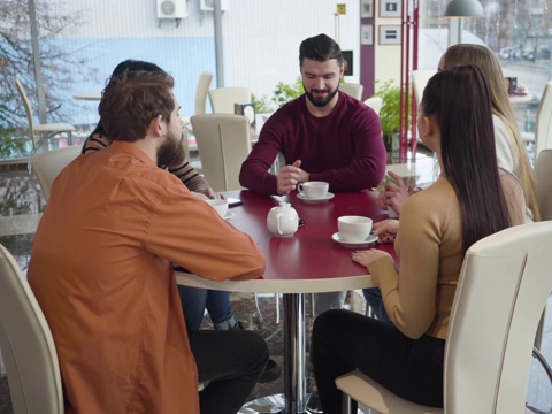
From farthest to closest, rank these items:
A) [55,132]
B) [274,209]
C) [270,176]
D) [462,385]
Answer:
[55,132], [270,176], [274,209], [462,385]

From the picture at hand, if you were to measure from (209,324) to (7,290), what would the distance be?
194 cm

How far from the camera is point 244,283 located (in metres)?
1.82

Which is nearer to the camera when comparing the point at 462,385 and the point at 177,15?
the point at 462,385

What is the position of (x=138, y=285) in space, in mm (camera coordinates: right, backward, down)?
(-336, -1774, 193)

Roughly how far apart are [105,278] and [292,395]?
105 cm

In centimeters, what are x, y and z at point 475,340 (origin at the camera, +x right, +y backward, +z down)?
(44, -158, 30)

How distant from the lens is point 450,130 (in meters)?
1.70

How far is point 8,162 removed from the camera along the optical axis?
801 centimetres

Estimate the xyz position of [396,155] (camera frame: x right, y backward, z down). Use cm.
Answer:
(135, -802, -58)

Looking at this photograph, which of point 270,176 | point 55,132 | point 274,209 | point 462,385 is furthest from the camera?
point 55,132

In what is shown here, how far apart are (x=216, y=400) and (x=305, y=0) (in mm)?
7464

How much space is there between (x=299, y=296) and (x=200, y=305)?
1.70 ft

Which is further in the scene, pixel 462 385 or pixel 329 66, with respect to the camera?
pixel 329 66

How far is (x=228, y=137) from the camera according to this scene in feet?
12.4

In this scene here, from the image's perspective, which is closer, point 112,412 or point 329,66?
point 112,412

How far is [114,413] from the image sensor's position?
1.81 metres

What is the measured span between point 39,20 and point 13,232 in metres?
3.63

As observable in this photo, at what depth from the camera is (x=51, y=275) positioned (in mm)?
1733

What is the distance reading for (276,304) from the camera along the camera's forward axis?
3.67 meters

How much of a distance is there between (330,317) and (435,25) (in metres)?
7.46

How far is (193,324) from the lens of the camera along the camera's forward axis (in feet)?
9.14

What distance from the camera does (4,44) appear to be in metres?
7.88
